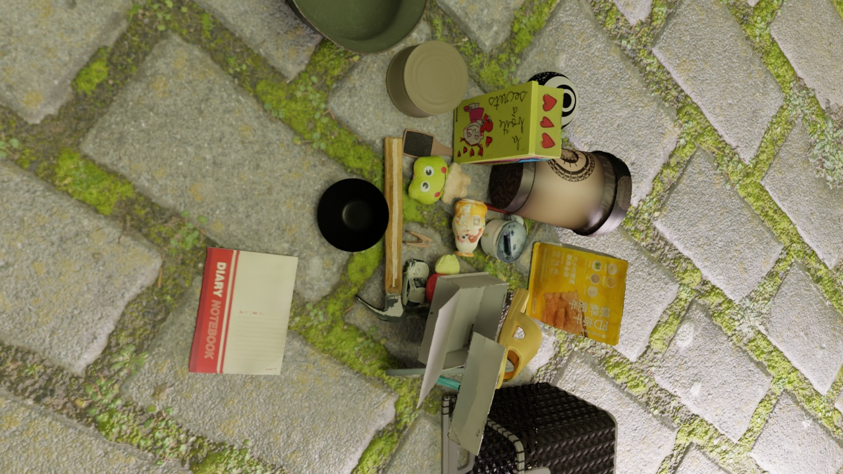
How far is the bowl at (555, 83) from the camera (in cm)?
118.9
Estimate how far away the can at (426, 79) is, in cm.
106.1
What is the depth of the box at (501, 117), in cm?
105.3
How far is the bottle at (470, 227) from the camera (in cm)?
114.3
